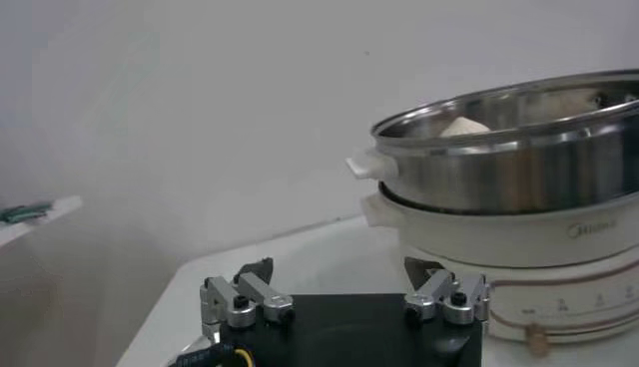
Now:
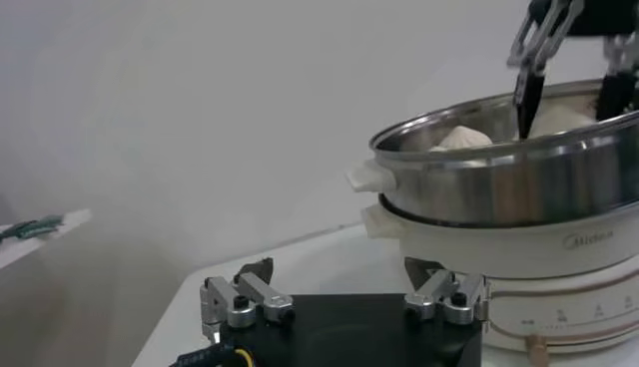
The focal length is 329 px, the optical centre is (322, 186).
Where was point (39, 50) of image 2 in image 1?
[29, 30]
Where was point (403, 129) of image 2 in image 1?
[404, 119]
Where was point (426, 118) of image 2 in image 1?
[428, 109]
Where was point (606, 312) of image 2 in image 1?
[607, 302]
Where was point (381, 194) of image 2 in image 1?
[382, 183]
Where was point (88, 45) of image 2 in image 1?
[81, 27]
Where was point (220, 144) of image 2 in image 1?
[216, 132]
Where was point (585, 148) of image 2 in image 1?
[589, 135]
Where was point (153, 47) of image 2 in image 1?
[149, 31]
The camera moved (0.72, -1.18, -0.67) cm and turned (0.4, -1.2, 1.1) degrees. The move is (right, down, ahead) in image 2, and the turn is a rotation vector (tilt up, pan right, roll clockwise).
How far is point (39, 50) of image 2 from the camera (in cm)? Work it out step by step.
In image 1: (29, 30)
Lens distortion: small
With the camera's turn undone = (29, 30) rotated by (-0.4, 1.2, -1.1) degrees = (39, 41)
Disparity in y = 41 − 50 = -9 px, too small to triangulate
Depth by eye ≈ 58.8 cm
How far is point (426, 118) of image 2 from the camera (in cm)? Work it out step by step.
In image 1: (428, 109)
Lens distortion: small
With the camera's turn undone = (428, 109) rotated by (-0.4, 1.2, -1.1) degrees = (434, 109)
Disparity in y = 109 − 118 = -9 px, too small to triangulate
Depth by eye ≈ 47.8 cm
